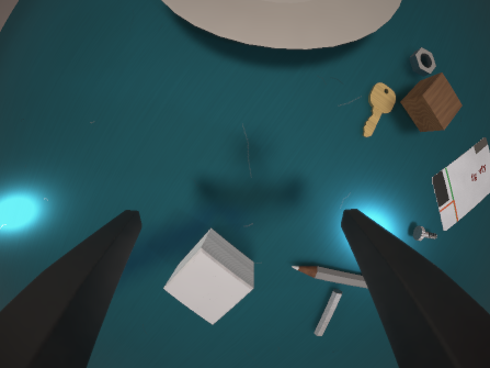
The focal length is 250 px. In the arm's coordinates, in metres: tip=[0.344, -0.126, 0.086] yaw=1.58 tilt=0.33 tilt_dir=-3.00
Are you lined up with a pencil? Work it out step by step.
Pencil: at (332, 276)
Spot straight below the gripper: (245, 193)
Error right in the image ≈ 0.063 m
Error up in the image ≈ -0.062 m
Image right, in the arm's axes = (cos(yaw), sin(yaw)) = (cos(1.58), sin(1.58)) = (-0.009, 1.000)
Image up, in the arm's axes = (-sin(yaw), cos(yaw)) = (-1.000, -0.009)
Move = error right × image right + error up × image up = 0.063 × (-0.009, 1.000) + (-0.062) × (-1.000, -0.009) = (0.061, 0.064) m
New position = tip + move = (0.344, -0.126) + (0.061, 0.064) = (0.405, -0.062) m
Length of the move = √(0.061² + 0.064²) = 0.088 m
Lined up (within 0.02 m)? 0.088 ≥ 0.02, so no
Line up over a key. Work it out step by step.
Key: at (378, 106)
Spot straight below the gripper: (245, 193)
Error right in the image ≈ 0.097 m
Error up in the image ≈ 0.061 m
Image right, in the arm's axes = (cos(yaw), sin(yaw)) = (cos(1.58), sin(1.58)) = (-0.009, 1.000)
Image up, in the arm's axes = (-sin(yaw), cos(yaw)) = (-1.000, -0.009)
Move = error right × image right + error up × image up = 0.097 × (-0.009, 1.000) + 0.061 × (-1.000, -0.009) = (-0.062, 0.096) m
New position = tip + move = (0.344, -0.126) + (-0.062, 0.096) = (0.282, -0.030) m
Length of the move = √((-0.062)² + 0.096²) = 0.114 m
Already lined up (within 0.02 m)? 0.114 ≥ 0.02, so no
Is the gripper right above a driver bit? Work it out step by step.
Driver bit: at (328, 312)
Spot straight below the gripper: (245, 193)
Error right in the image ≈ 0.065 m
Error up in the image ≈ -0.097 m
Image right, in the arm's axes = (cos(yaw), sin(yaw)) = (cos(1.58), sin(1.58)) = (-0.009, 1.000)
Image up, in the arm's axes = (-sin(yaw), cos(yaw)) = (-1.000, -0.009)
Move = error right × image right + error up × image up = 0.065 × (-0.009, 1.000) + (-0.097) × (-1.000, -0.009) = (0.096, 0.066) m
New position = tip + move = (0.344, -0.126) + (0.096, 0.066) = (0.440, -0.060) m
Length of the move = √(0.096² + 0.066²) = 0.116 m
Lined up (within 0.02 m)? 0.116 ≥ 0.02, so no
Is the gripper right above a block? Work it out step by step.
Block: at (212, 277)
Spot straight below the gripper: (245, 193)
Error right in the image ≈ -0.018 m
Error up in the image ≈ -0.044 m
Image right, in the arm's axes = (cos(yaw), sin(yaw)) = (cos(1.58), sin(1.58)) = (-0.009, 1.000)
Image up, in the arm's axes = (-sin(yaw), cos(yaw)) = (-1.000, -0.009)
Move = error right × image right + error up × image up = -0.018 × (-0.009, 1.000) + (-0.044) × (-1.000, -0.009) = (0.044, -0.018) m
New position = tip + move = (0.344, -0.126) + (0.044, -0.018) = (0.388, -0.144) m
Length of the move = √(0.044² + (-0.018)²) = 0.048 m
Lined up (within 0.02 m)? 0.048 ≥ 0.02, so no
